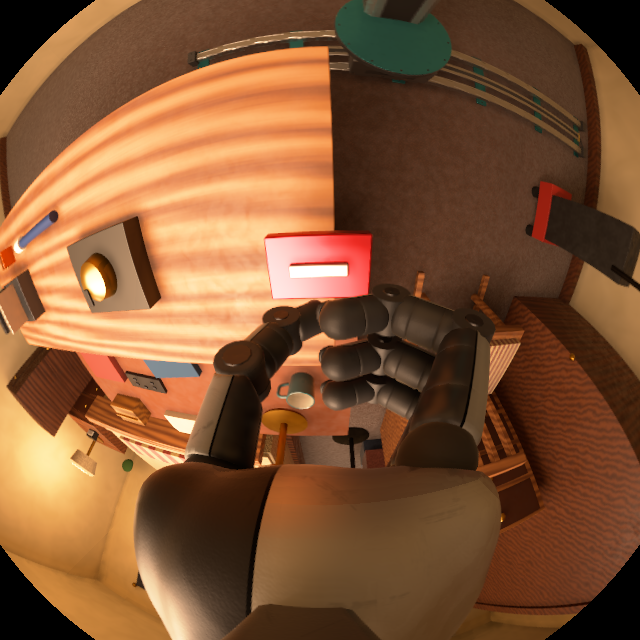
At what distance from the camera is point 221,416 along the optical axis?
0.066m

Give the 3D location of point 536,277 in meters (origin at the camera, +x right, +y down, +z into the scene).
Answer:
(1.465, -0.288, 1.099)

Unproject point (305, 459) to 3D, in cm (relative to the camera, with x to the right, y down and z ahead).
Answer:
(-17.1, 164.7, 244.6)

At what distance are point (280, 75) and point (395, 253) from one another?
1.021 metres

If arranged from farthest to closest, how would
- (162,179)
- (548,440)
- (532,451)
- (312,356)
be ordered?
1. (532,451)
2. (548,440)
3. (312,356)
4. (162,179)

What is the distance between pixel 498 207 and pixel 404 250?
2.018ft

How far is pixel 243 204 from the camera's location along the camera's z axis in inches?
9.89

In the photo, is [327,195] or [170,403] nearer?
[327,195]

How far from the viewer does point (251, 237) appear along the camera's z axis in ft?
0.904

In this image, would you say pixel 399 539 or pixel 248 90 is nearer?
pixel 399 539

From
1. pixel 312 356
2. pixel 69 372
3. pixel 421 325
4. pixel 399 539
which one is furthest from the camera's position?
pixel 69 372

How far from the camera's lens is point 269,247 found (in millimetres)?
187

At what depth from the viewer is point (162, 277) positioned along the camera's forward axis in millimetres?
304

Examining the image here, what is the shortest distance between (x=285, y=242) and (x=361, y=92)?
1040 mm

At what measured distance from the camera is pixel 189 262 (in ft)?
0.959

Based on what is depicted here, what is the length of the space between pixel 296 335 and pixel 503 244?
4.759ft

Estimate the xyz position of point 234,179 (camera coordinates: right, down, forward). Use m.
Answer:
(-0.101, -0.167, 0.233)

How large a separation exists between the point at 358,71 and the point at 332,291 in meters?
0.994

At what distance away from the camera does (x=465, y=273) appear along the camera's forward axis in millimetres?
1128

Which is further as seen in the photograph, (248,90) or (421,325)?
(248,90)

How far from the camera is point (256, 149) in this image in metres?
0.213

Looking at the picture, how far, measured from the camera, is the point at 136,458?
8.360 feet

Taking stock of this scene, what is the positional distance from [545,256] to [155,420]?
2.734 metres
